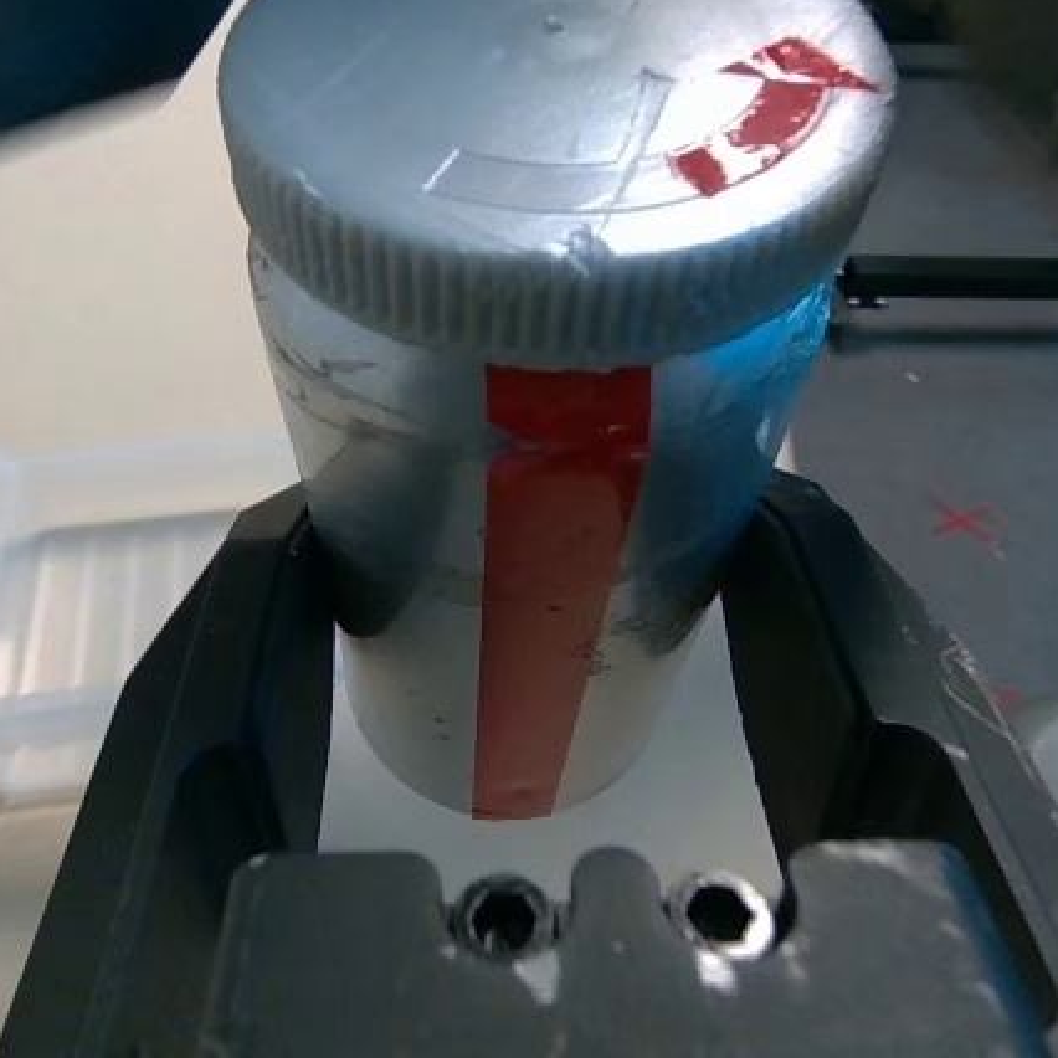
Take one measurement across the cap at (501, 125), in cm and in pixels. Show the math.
Physical span ≈ 4.7 cm
Endpoints: (223, 111), (882, 145)
Span in the image = √((882 - 223)² + (145 - 111)²) = 660 px
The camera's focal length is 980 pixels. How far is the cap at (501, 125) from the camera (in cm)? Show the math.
Depth = focal length × physical span / span in the image = 980 × 4.7 / 660 = 7.0 cm
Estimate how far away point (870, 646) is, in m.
0.084
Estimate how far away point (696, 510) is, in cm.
8.8
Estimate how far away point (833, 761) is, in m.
0.083
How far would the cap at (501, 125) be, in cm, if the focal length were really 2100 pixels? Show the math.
Depth = focal length × physical span / span in the image = 2100 × 4.7 / 660 = 15.0 cm
